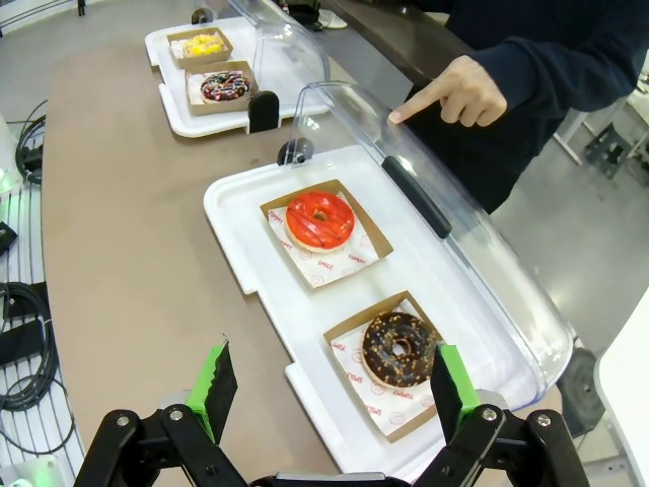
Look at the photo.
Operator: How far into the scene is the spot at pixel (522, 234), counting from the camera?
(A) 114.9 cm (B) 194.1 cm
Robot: B
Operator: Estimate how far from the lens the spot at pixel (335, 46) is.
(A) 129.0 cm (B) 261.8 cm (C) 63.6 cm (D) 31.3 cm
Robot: B
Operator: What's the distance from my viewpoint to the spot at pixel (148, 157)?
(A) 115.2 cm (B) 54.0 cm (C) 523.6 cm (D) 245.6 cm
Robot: B
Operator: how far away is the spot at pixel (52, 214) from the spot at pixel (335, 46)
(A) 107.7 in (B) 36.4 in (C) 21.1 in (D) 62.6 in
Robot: A
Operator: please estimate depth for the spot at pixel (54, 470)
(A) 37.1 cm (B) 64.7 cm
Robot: A
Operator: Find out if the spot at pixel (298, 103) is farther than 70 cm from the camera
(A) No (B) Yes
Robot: A
